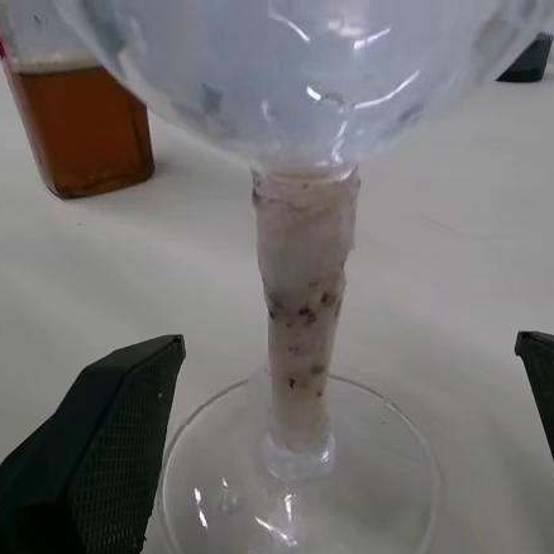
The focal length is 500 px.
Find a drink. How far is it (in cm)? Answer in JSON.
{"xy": [85, 123], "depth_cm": 25.9}
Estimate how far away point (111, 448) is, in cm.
6.6
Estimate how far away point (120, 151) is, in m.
0.276
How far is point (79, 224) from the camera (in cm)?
25.4
